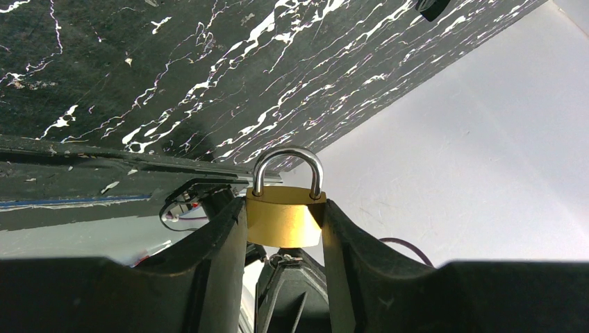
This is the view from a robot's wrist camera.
Find the true width of the brass padlock. In cm, please. Answer in a sentence. It's about 3.9 cm across.
In the actual world, the silver shackle at (x=291, y=150) is how far from the brass padlock at (x=283, y=208) in cm? Answer in a sentence. I'd say 2.6 cm.
